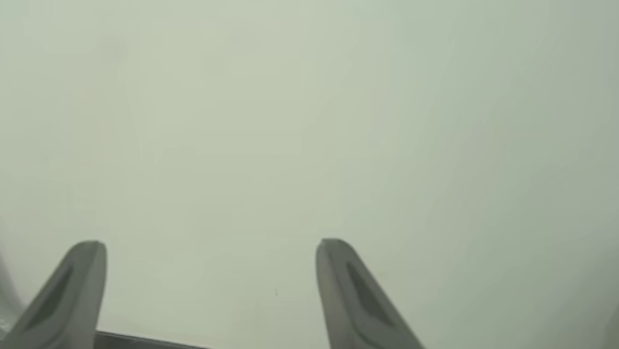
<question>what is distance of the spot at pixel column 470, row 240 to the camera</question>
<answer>61.5 cm.</answer>
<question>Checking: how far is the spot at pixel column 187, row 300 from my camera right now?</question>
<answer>75.9 cm.</answer>
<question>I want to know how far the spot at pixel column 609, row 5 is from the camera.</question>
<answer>50.3 cm.</answer>
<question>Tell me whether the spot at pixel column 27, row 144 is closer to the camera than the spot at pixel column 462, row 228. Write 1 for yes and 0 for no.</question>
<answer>0</answer>
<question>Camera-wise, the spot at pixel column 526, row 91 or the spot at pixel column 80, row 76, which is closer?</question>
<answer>The spot at pixel column 526, row 91.</answer>
